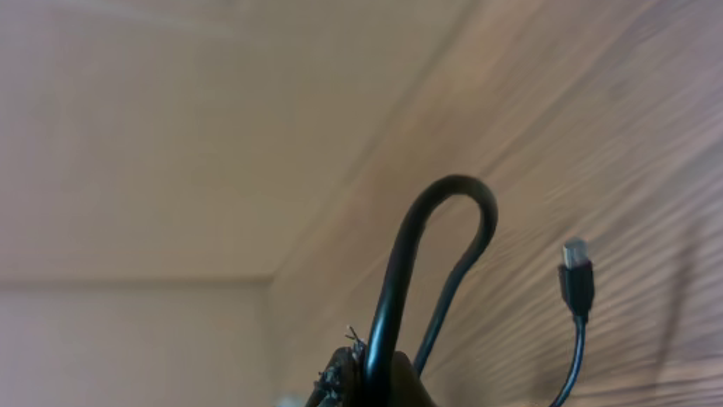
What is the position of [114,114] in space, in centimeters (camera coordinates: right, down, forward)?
(-28.1, -10.1, 52.9)

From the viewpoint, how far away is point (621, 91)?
0.32m

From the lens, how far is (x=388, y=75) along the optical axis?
0.55 m

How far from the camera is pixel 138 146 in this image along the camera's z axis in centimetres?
58.9

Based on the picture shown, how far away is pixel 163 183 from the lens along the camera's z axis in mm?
670

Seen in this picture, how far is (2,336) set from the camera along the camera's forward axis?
2.906 feet

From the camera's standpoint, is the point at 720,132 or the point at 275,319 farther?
the point at 275,319

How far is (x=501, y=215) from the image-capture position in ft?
1.40

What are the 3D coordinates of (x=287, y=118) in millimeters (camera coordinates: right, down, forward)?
(-94, -109, 588)

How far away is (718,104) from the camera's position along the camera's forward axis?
26.7 cm

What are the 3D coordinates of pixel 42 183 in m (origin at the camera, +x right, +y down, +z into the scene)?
(-0.423, -0.027, 0.621)

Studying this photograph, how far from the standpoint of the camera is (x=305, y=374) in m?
0.88

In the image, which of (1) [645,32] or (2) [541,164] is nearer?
(1) [645,32]

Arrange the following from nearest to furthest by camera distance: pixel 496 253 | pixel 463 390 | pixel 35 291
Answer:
pixel 496 253 < pixel 463 390 < pixel 35 291

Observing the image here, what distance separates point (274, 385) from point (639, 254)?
0.90m

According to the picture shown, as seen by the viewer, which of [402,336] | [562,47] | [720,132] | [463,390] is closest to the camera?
[720,132]

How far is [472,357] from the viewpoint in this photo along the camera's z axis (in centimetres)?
45.9

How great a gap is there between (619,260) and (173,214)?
2.147 ft

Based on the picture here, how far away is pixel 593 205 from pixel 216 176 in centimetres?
51.6

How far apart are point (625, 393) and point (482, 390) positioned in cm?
15.6

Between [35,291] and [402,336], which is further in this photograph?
[35,291]

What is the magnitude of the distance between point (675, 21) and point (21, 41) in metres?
0.54

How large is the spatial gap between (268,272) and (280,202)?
1.084 ft
